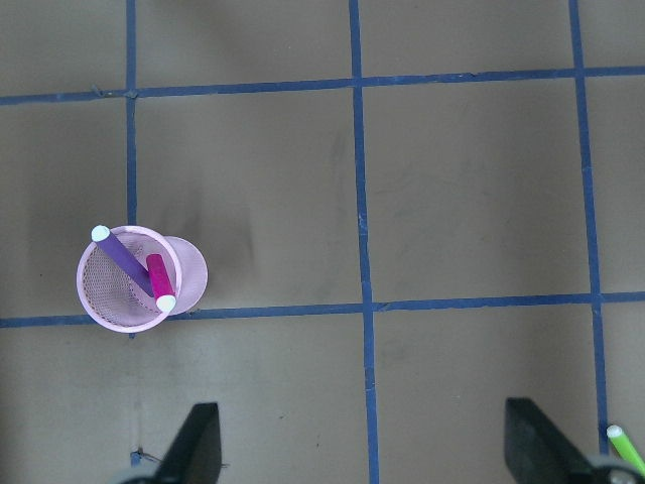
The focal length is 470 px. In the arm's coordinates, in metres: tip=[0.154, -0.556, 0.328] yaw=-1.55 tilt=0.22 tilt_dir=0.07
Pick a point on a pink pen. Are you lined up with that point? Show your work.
Pink pen: pixel (162, 287)
Where the gripper would land: (341, 331)
Error right in the picture ≈ -0.152 m
Error up in the picture ≈ 0.047 m
Picture right, in the arm's axes = (cos(yaw), sin(yaw)) = (cos(-1.55), sin(-1.55)) = (0.021, -1.000)
Picture up, in the arm's axes = (-sin(yaw), cos(yaw)) = (1.000, 0.021)
Move = error right × picture right + error up × picture up = -0.152 × (0.021, -1.000) + 0.047 × (1.000, 0.021) = (0.044, 0.153) m
Target = tip + move = (0.154, -0.556) + (0.044, 0.153) = (0.198, -0.403) m
Length of the move = √(0.044² + 0.153²) = 0.159 m
Lined up (within 0.02 m)? 0.159 ≥ 0.02, so no
